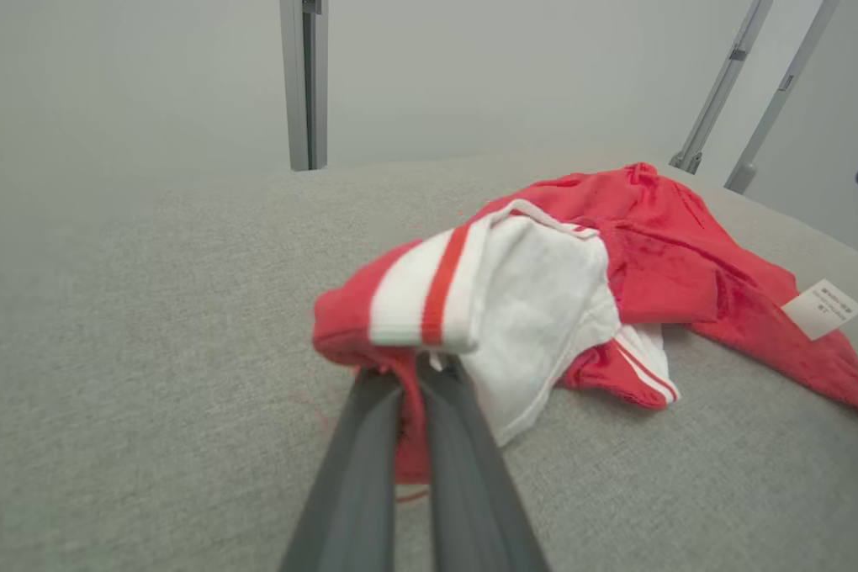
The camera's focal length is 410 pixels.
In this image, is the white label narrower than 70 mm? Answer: yep
